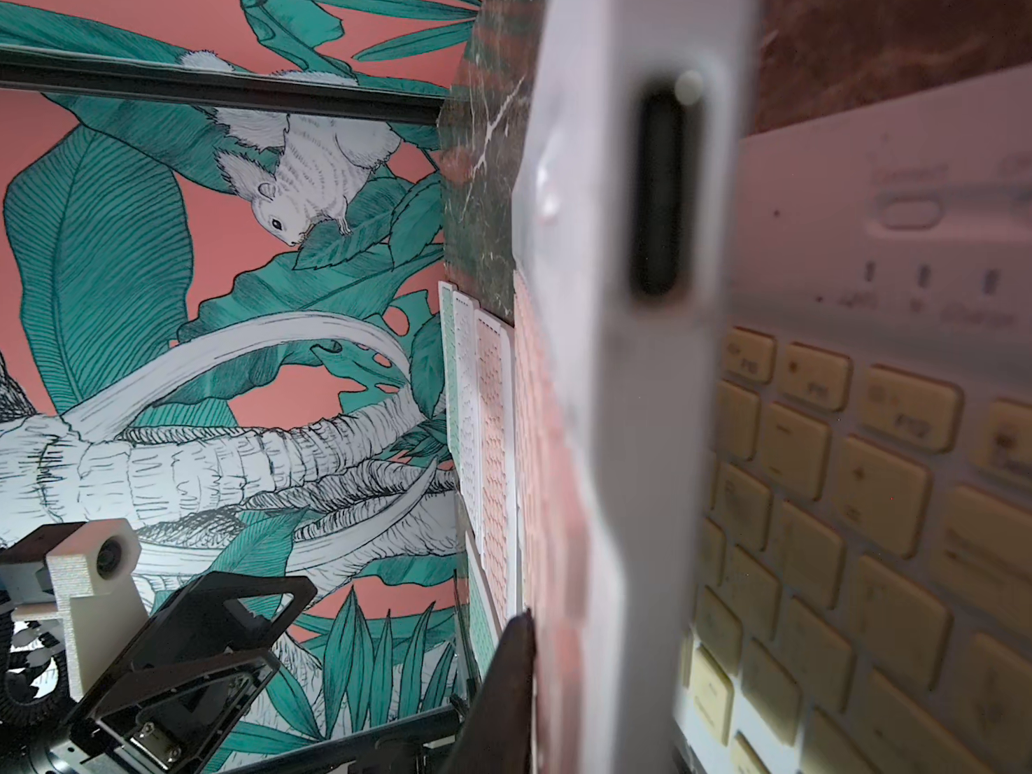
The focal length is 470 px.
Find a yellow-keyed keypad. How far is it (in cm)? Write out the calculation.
Location: (904, 479)
Endpoints: (860, 530), (893, 452)
Apparent span = √((893 - 860)² + (530 - 452)²) = 85 px
Physical span ≈ 1.4 cm
Distance from the camera = focal length × physical span / apparent span = 470 × 1.4 / 85 = 7.7 cm
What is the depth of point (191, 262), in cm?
64.2
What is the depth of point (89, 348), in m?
0.62
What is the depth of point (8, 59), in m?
0.54
